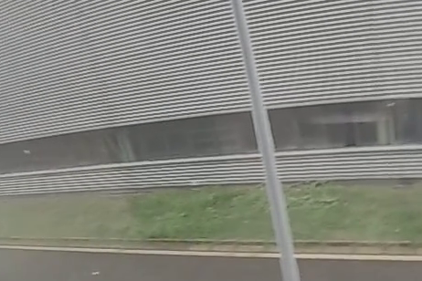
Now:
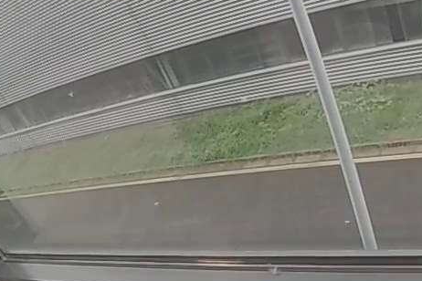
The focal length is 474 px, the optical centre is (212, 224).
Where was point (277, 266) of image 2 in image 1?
out of view
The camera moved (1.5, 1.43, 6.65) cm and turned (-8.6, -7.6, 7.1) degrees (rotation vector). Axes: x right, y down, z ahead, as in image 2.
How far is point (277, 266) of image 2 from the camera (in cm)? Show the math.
Same point in image 1: out of view, so can't triangulate
Estimated depth ~ 85.3 cm
